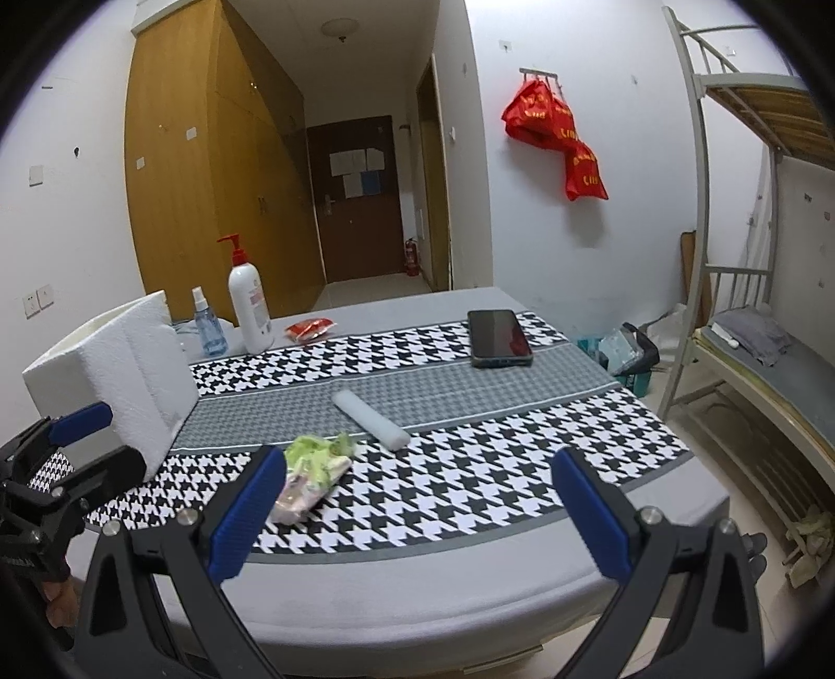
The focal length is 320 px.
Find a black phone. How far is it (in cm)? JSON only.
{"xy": [499, 338], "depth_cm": 42.3}
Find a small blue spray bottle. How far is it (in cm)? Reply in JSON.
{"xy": [206, 327], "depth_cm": 48.0}
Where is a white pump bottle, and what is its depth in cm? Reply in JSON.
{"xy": [249, 308], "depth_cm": 45.0}
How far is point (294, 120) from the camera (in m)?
2.524
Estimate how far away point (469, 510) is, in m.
0.212
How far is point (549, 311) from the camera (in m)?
1.535
